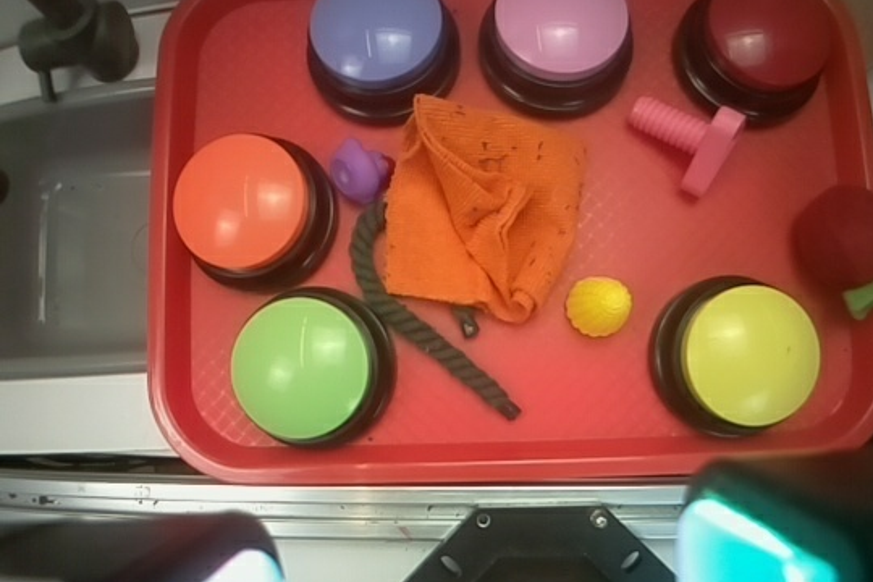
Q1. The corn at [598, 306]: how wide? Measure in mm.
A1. Maybe 34 mm.

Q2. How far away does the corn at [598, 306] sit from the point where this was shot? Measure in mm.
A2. Approximately 274 mm.

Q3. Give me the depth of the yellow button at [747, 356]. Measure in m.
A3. It's about 0.260 m away.

